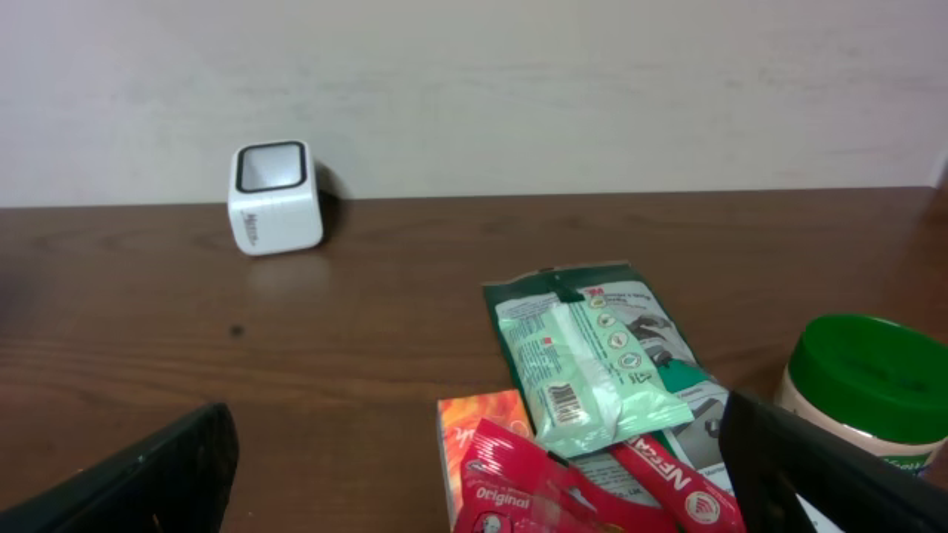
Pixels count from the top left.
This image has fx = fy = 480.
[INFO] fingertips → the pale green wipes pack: 7.2 inches
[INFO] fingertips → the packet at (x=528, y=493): 5.8 inches
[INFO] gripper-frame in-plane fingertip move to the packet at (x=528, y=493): 1.0 inches to the right, 4.6 inches down
